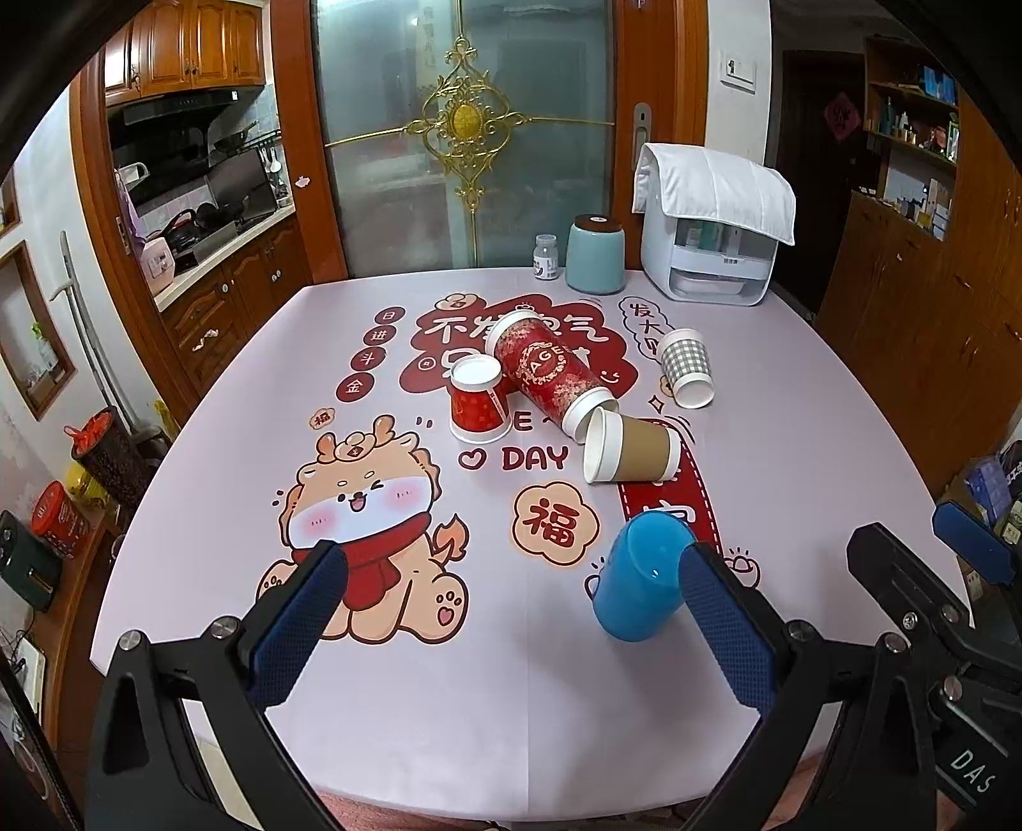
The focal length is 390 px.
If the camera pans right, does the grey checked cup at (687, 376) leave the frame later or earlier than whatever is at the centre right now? later
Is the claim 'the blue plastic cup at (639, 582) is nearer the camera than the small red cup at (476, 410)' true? yes
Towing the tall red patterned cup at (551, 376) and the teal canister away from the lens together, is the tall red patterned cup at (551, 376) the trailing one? yes
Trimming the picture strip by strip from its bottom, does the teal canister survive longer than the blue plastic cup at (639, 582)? yes
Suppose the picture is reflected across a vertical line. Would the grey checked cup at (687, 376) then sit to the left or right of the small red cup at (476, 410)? left
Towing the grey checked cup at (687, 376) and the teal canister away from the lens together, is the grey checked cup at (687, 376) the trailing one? yes
